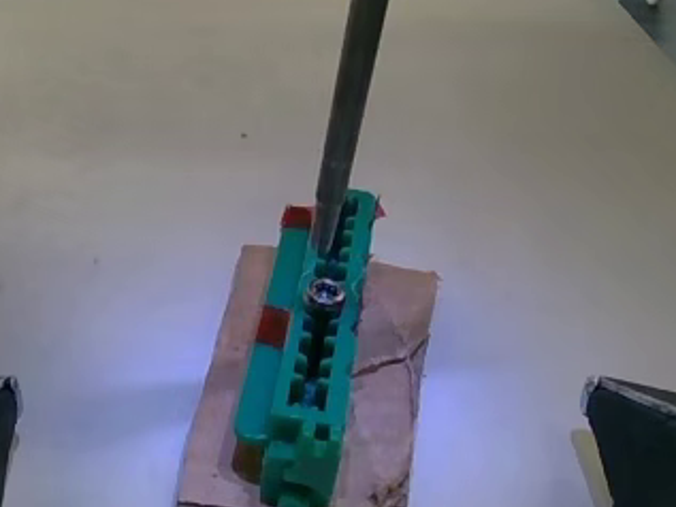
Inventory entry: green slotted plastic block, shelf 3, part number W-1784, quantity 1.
Query: Which is at a greater distance from the camera, the spot at pixel <489, 246> or the spot at pixel <41, 363>?
Result: The spot at pixel <489, 246>.
Query: Find the distance between the spot at pixel <596, 297> and the camera. Give it in centimeters.
Result: ~13 centimetres.
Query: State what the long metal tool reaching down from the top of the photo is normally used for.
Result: It looks like a screwdriver, which is normally used for turning screws.
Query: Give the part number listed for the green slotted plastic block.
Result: W-1784
Query: At what distance from the camera does the small green ribbed block located at <308, 354> appear (centimeters)?
Result: ~9 centimetres.
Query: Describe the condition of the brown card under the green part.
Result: The brown card is creased and looks torn on its right side.
Query: Find the depth of the spot at pixel <625, 320>. Give it in centimeters.
Result: ~13 centimetres.
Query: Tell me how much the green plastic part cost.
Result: The photo can't show what the green plastic part cost, so I can't tell.
